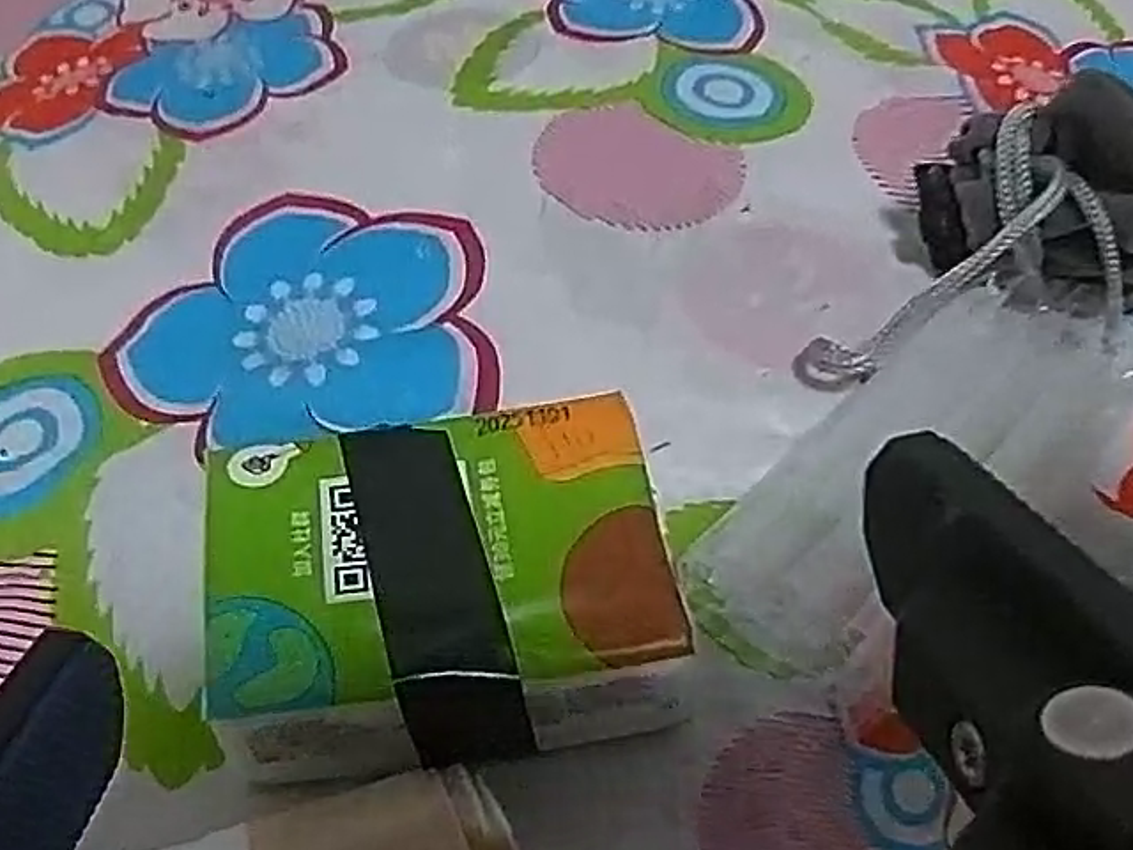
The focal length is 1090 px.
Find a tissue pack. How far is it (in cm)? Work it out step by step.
Position in the image: (454, 590)
Edges: (207, 628), (670, 559)
Apparent size = √((670 - 207)² + (628 - 559)²) = 468 px
Actual size ≈ 7.0 cm
Distance = focal length · actual size / apparent size = 1090 · 7.0 / 468 = 16.3 cm
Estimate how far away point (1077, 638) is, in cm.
7.0
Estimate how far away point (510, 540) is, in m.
0.165
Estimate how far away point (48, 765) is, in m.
0.089
